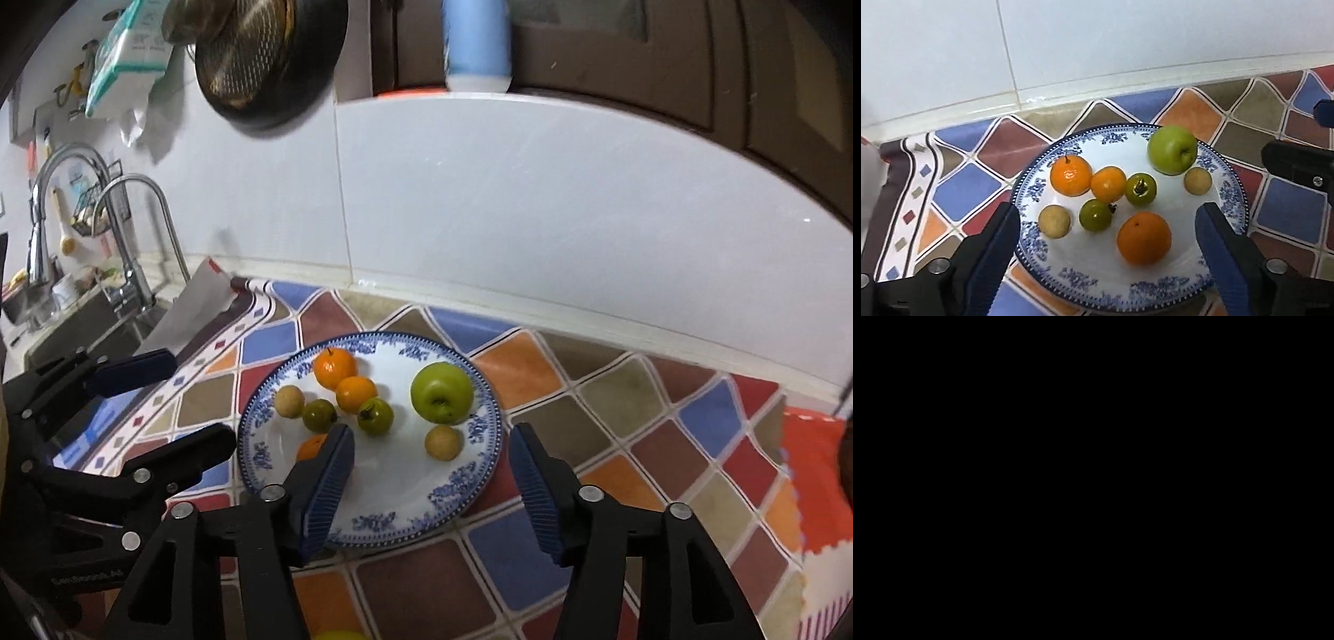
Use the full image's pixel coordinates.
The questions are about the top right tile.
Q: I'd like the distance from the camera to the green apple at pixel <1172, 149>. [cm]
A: 27.3 centimetres, roughly.
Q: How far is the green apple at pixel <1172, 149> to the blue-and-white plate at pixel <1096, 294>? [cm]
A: It comes to 14.6 centimetres.
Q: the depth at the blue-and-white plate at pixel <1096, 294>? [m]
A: It's 0.191 metres away.
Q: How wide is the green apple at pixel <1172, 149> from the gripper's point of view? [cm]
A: About 5.0 centimetres.
